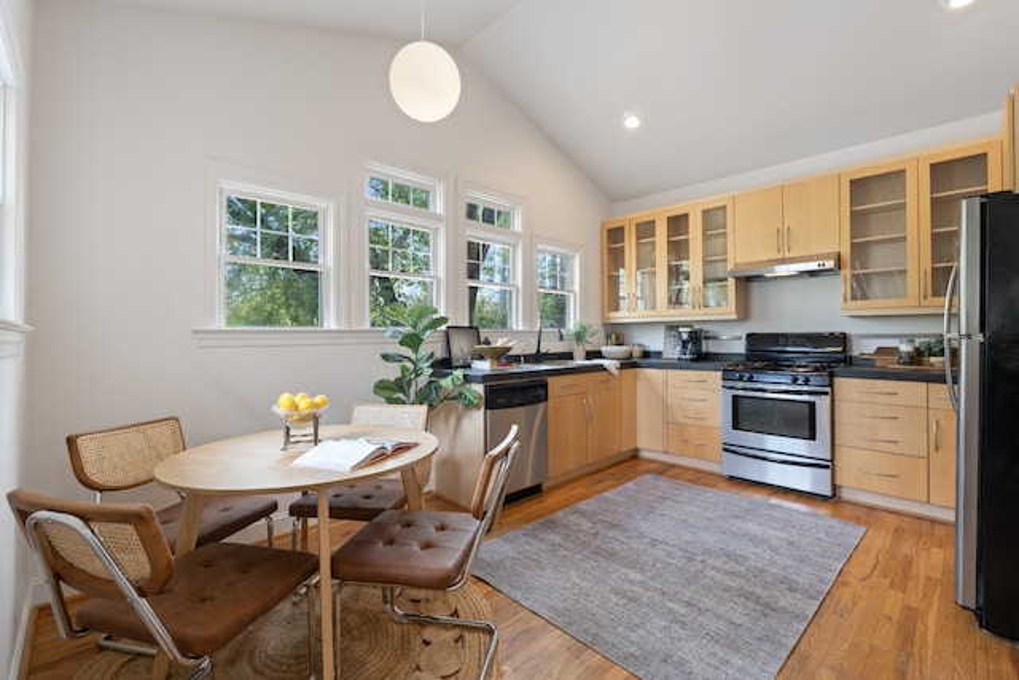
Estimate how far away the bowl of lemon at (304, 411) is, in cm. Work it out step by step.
Edges: (274, 406), (328, 406)
Actual size ≈ 20.7 cm
Apparent size = 328 − 274 = 54 px
Focal length ≈ 460 px
Distance from the camera = focal length × actual size / apparent size = 460 × 20.7 / 54 = 176.3 cm
